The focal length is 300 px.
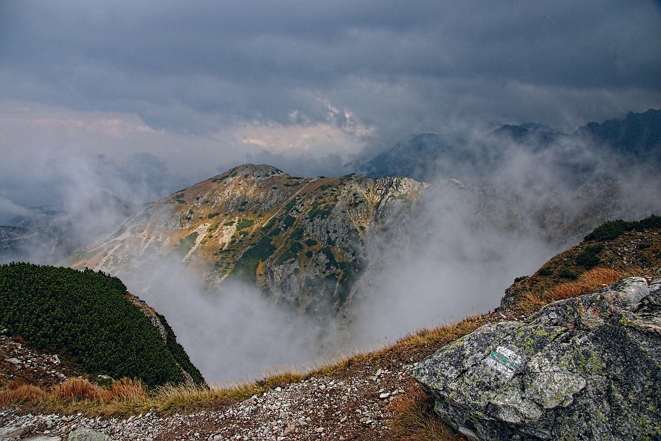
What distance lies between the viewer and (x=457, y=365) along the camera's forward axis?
6.37m

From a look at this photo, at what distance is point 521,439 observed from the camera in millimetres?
5074

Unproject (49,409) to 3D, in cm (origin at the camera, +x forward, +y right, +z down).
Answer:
(907, -849, 572)

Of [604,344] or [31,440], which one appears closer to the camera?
[604,344]

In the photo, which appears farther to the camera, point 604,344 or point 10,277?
point 10,277

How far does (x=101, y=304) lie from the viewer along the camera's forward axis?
19141 mm

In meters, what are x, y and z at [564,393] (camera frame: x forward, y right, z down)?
(5.00, 3.90, 2.88)

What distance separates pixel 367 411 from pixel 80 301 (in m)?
19.7

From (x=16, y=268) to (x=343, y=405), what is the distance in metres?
24.2

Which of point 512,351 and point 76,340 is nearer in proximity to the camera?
point 512,351

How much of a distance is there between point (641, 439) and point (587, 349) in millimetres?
1383

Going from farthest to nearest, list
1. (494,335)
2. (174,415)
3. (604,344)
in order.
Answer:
(174,415) > (494,335) > (604,344)

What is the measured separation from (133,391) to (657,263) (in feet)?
91.5

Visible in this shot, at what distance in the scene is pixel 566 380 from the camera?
5.14 meters

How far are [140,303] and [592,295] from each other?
90.9ft

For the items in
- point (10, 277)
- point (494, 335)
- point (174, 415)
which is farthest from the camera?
point (10, 277)

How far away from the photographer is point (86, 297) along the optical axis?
19.2m

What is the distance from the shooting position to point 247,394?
907 centimetres

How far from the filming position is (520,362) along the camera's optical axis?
5.83 meters

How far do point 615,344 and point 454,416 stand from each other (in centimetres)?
308

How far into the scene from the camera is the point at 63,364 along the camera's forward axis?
13961mm

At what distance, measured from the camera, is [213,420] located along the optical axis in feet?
26.8

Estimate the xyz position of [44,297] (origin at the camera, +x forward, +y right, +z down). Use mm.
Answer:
(17391, -16576, 4462)
